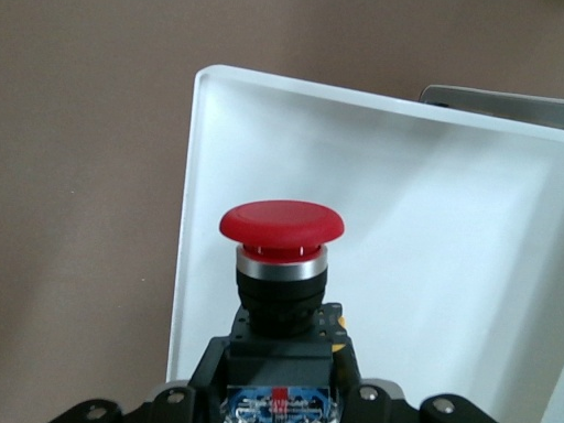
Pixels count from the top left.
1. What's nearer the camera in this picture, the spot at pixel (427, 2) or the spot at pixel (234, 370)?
The spot at pixel (234, 370) is nearer the lens.
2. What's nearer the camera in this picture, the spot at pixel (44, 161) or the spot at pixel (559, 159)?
The spot at pixel (559, 159) is nearer the lens.
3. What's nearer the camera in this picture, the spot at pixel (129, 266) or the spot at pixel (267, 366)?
The spot at pixel (267, 366) is nearer the lens.
